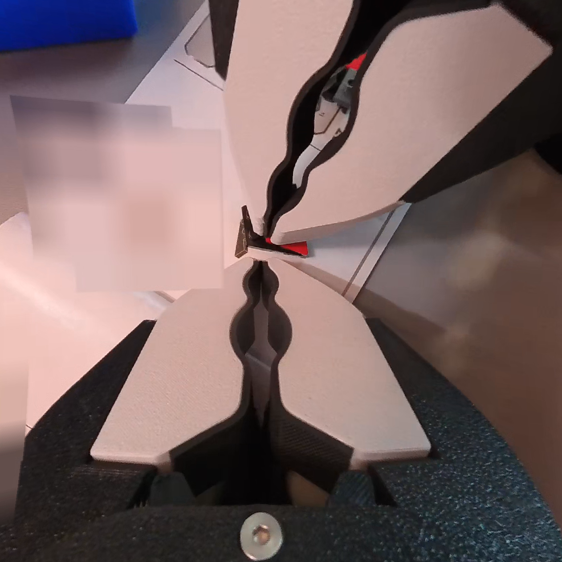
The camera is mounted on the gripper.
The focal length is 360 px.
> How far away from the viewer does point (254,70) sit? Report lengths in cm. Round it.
~9 cm
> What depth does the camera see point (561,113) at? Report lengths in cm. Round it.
~7 cm
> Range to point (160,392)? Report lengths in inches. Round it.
~3 in
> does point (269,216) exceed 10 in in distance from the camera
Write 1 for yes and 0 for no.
0
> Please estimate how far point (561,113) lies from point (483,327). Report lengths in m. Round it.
~0.11 m
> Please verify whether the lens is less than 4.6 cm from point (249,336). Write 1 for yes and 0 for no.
0
